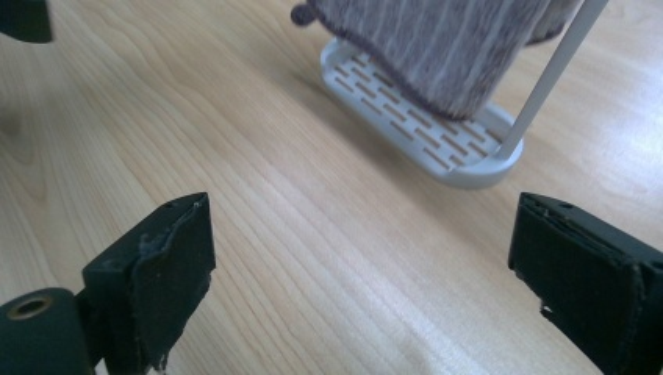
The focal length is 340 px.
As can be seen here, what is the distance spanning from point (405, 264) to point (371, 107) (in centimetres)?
12.1

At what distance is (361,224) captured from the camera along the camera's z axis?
202 mm

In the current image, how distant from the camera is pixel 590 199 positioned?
0.667 feet

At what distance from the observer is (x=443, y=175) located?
8.34 inches

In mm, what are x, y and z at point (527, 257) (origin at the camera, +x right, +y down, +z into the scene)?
(50, 18, 86)

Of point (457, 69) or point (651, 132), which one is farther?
point (651, 132)

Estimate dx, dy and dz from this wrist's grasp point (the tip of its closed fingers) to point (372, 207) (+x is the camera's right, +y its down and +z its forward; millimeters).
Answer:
(17, 6, 96)

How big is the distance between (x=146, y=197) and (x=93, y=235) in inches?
1.46

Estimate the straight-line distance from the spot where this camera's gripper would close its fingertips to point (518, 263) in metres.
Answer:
0.049

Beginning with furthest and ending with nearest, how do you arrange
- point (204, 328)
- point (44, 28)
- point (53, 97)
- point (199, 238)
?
point (53, 97) → point (204, 328) → point (44, 28) → point (199, 238)

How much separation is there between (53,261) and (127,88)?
15.1cm

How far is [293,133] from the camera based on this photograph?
0.244 meters

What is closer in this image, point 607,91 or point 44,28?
point 44,28

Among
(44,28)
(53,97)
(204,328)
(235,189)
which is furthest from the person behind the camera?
(53,97)

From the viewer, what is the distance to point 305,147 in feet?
0.777

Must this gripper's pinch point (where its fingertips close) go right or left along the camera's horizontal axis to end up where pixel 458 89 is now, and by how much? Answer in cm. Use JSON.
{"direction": "right", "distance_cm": 5.1}

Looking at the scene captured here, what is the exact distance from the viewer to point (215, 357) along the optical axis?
6.62 inches

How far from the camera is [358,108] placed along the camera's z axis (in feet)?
0.823

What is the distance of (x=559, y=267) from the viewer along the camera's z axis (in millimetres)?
75

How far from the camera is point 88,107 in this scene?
274 millimetres

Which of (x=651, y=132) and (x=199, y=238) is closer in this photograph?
(x=199, y=238)

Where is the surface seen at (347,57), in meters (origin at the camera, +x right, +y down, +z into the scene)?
(0.014, -0.108, 0.281)

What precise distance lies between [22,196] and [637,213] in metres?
0.389

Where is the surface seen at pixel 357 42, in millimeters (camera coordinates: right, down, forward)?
(15, -83, 195)

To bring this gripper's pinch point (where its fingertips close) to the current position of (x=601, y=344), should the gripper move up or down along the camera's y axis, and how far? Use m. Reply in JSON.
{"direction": "down", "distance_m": 0.024}

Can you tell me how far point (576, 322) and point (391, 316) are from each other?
0.111 meters

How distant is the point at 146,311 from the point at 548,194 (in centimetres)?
22.1
